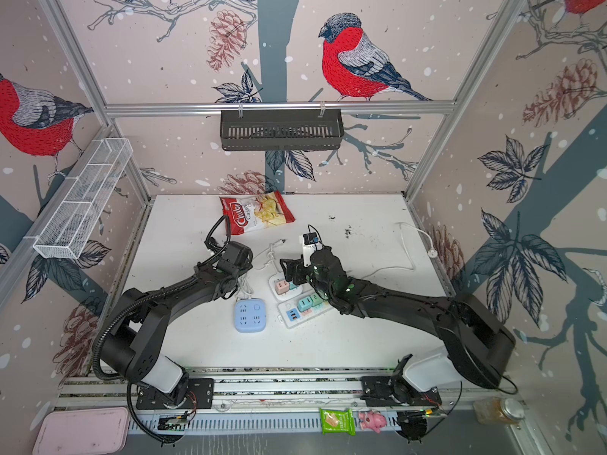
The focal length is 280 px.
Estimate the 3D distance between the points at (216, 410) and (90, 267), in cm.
58.7
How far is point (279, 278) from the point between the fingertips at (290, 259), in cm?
11.1
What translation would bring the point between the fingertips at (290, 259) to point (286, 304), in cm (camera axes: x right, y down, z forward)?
-1.2, 14.7, 1.7
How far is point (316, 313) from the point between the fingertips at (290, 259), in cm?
18.8
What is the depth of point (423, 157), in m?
1.114
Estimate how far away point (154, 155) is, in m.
1.122
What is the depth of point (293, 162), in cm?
115.8
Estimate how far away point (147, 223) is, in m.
1.149
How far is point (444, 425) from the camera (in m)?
0.704
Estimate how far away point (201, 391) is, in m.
0.747
